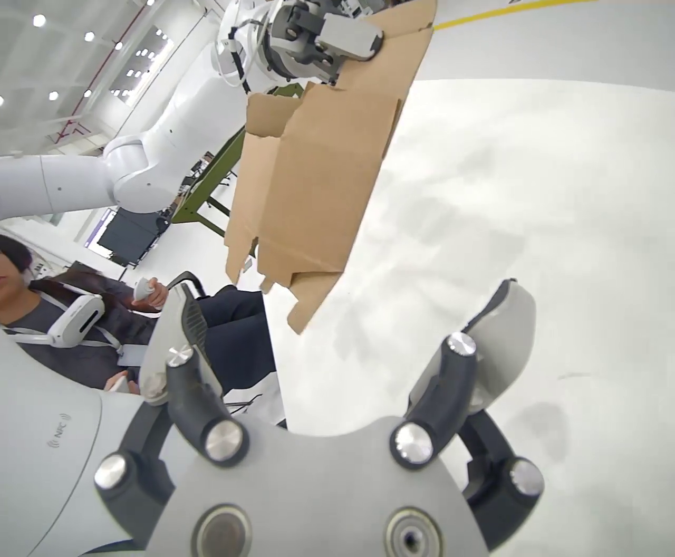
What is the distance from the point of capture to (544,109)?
0.983 ft

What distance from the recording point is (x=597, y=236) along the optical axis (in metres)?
0.206

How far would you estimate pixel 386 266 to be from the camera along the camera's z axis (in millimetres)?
370

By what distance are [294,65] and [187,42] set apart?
7.044m

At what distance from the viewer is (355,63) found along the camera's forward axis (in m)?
0.177

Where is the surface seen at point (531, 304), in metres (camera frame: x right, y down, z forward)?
(0.067, 0.012, 0.078)

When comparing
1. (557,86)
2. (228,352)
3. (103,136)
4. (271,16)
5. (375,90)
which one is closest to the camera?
(375,90)

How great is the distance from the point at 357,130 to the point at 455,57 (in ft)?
7.486

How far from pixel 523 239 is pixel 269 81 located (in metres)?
0.327

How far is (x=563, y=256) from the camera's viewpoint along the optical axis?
0.219m

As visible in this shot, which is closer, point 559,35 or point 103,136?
point 559,35

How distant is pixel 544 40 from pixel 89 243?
646.6 centimetres

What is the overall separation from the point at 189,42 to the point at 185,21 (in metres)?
0.486

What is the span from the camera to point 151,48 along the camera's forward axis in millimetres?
4898

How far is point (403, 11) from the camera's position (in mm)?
153

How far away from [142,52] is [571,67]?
23.822 feet

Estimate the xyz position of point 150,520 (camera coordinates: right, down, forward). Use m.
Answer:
(-0.040, 0.058, 0.052)

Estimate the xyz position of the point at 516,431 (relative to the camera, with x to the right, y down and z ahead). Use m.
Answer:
(0.153, 0.132, 0.188)

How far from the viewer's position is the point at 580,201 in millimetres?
227

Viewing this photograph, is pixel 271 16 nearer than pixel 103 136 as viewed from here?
Yes

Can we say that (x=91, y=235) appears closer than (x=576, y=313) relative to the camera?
No

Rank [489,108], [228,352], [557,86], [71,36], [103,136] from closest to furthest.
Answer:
[557,86], [489,108], [228,352], [71,36], [103,136]

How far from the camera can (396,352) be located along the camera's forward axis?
11.63 inches
